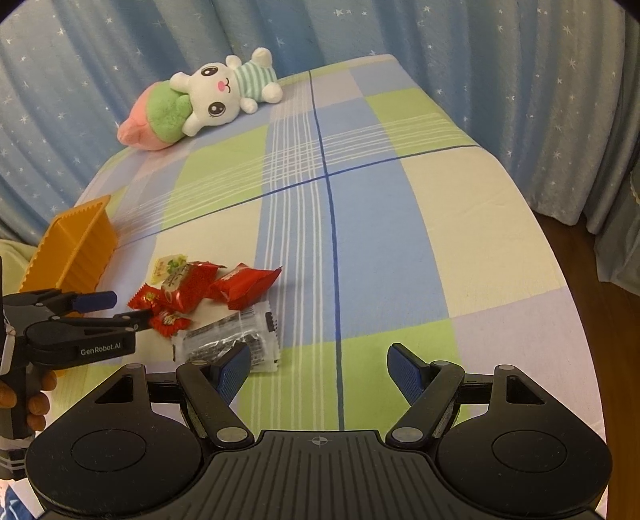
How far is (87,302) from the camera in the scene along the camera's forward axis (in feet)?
0.75

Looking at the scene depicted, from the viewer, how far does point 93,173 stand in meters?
0.76

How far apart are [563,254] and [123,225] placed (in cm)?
136.2

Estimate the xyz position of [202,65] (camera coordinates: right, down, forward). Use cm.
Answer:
(-25.7, -46.8, 50.1)

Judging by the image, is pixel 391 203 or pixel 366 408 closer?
pixel 366 408

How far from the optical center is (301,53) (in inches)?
22.24

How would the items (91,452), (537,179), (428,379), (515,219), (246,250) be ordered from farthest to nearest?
1. (537,179)
2. (246,250)
3. (515,219)
4. (428,379)
5. (91,452)

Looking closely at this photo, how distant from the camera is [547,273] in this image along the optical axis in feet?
0.56

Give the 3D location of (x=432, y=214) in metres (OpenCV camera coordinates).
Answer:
(0.093, -0.052, 0.230)

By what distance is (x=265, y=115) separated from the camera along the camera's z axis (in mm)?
434

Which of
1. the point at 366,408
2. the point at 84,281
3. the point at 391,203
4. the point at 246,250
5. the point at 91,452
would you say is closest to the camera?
the point at 91,452

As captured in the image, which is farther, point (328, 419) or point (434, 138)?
point (434, 138)

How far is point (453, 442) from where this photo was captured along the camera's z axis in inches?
2.03

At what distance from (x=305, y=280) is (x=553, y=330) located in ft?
0.61

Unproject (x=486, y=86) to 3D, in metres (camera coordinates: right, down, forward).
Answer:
(0.438, -0.499, 0.575)

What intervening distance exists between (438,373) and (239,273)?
16.5 centimetres

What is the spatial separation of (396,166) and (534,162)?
930 mm

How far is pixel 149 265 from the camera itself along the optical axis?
1.011 feet

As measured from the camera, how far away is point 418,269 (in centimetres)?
20.8

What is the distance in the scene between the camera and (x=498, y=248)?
0.642ft

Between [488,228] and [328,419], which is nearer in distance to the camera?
[328,419]

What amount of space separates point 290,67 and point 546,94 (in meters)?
0.78
